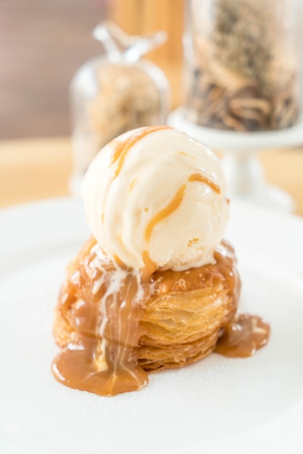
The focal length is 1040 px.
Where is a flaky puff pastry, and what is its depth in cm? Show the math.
Position in the image: (156, 314)
Edge pixels: (56, 310), (236, 307)
Size in pixels = √((236 − 56)² + (310 − 307)²) = 180 px
Actual size ≈ 7.5 cm
Depth = focal length × actual size / size in pixels = 1040 × 7.5 / 180 = 43.3 cm
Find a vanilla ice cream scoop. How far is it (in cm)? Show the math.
Position in the image: (156, 200)
Edge pixels: (102, 149), (212, 254)
Size in pixels = √((212 − 102)² + (254 − 149)²) = 152 px
Actual size ≈ 6.2 cm
Depth = focal length × actual size / size in pixels = 1040 × 6.2 / 152 = 42.4 cm
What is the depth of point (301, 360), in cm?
43.7
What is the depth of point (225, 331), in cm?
45.3
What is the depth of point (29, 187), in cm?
62.5
